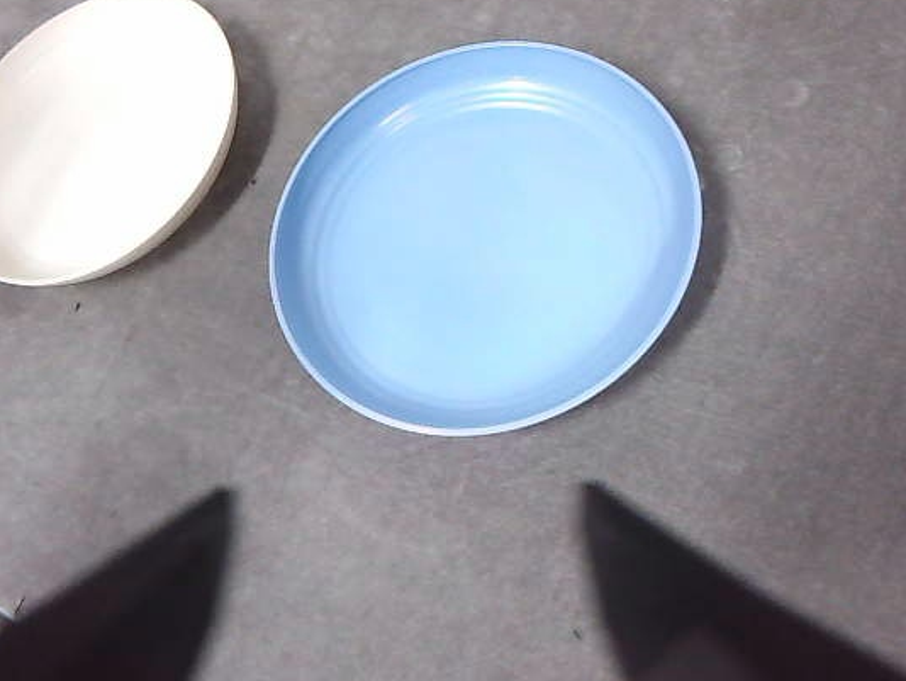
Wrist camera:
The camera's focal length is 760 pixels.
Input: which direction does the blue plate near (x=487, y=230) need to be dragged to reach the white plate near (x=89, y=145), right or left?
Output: Left
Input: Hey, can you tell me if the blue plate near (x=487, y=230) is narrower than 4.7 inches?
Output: No
